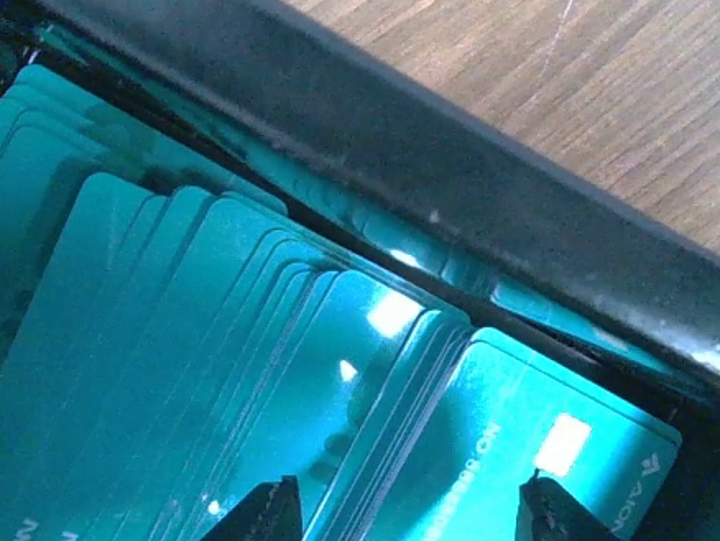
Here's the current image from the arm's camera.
the surface at <176, 346>/the surface at <643, 83> farther from lens: The surface at <643, 83>
lens-to-surface at <25, 153> distance: 0.10 m
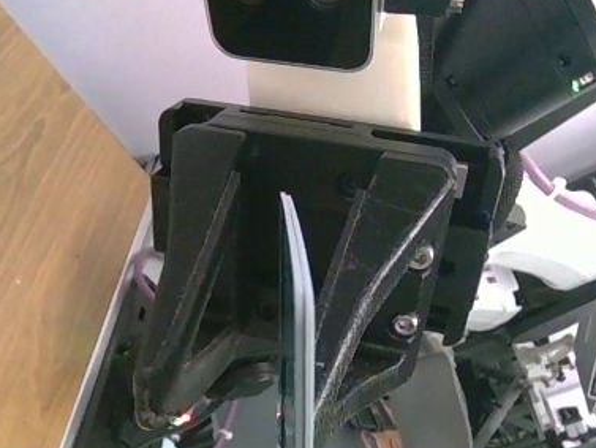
the surface at <267, 15>/the surface at <459, 402> farther from lens: The surface at <459, 402>
lens-to-surface at <125, 371> distance: 0.46 m
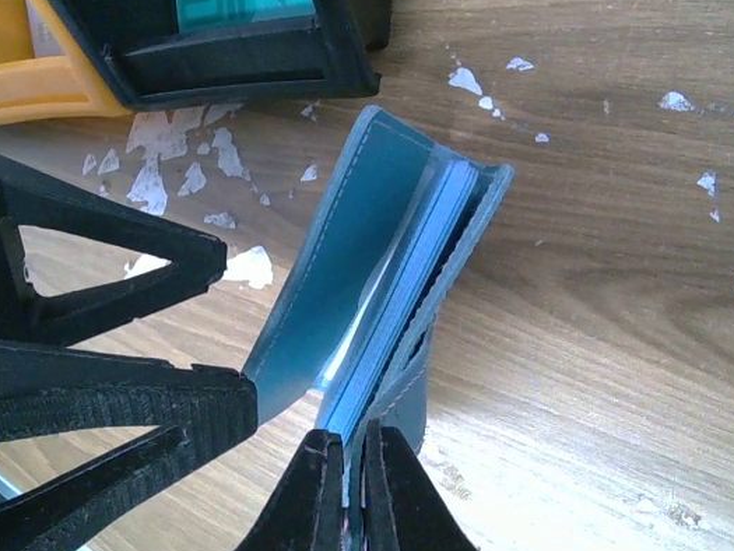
the surface at <464, 437>/the surface at <259, 534> farther from lens: The surface at <464, 437>
lens-to-surface at <571, 132> distance: 0.18 m
